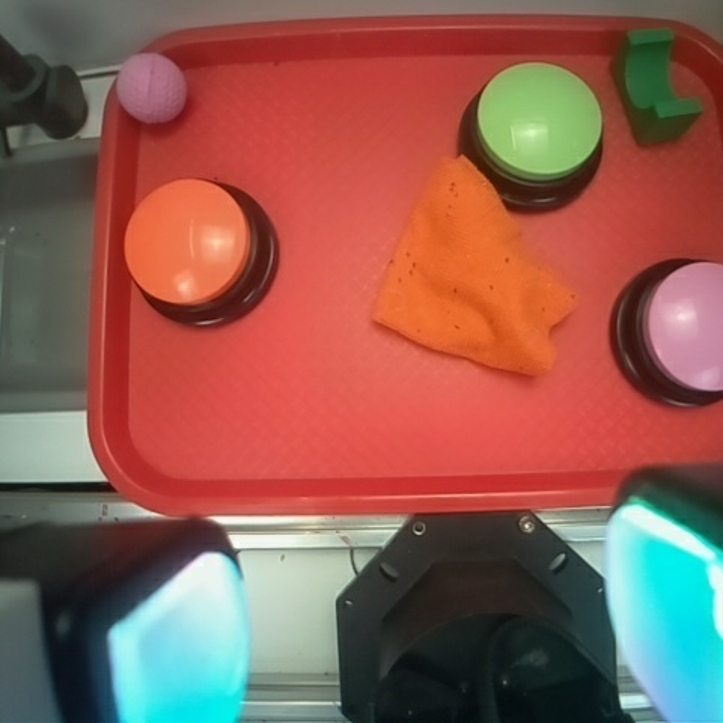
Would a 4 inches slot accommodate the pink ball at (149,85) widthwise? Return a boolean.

true

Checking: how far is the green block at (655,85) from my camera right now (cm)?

In this image, the depth of the green block at (655,85) is roughly 29.2 centimeters.

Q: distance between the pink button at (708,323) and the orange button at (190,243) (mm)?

The pink button at (708,323) and the orange button at (190,243) sit about 275 millimeters from each other.

